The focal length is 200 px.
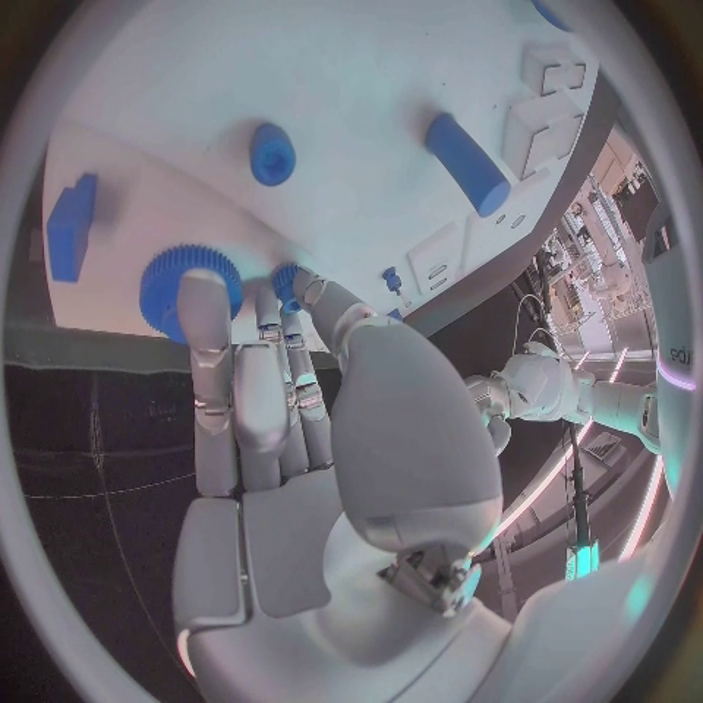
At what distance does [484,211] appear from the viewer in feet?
0.193

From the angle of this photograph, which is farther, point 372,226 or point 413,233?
point 413,233

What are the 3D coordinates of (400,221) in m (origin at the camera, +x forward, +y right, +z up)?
(0.128, 0.040, 0.075)

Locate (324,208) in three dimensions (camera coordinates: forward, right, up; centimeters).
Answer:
(8.3, -0.9, 5.4)

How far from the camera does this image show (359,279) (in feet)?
0.565

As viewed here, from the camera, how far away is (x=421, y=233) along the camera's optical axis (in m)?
0.148

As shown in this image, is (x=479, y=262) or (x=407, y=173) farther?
(x=479, y=262)

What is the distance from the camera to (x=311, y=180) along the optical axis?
0.224 ft

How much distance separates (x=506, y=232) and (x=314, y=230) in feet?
0.811

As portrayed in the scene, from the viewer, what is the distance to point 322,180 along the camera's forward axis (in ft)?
0.230

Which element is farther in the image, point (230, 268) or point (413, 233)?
point (413, 233)

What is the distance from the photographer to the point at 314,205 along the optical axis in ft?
0.262

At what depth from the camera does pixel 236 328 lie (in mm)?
155

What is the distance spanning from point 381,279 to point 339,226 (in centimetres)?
10.1

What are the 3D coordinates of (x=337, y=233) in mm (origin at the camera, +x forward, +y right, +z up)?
(103, -4, 53)

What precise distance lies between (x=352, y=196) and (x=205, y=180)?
6.4 cm

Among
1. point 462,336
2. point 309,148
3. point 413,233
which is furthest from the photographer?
point 462,336

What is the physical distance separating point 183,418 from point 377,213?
0.733m

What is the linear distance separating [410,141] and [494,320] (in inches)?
29.97

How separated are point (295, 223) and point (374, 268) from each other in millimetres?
99

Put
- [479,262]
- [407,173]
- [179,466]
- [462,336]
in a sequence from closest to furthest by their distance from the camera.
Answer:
[407,173]
[479,262]
[179,466]
[462,336]

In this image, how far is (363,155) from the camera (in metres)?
0.066

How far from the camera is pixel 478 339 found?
25.06 inches
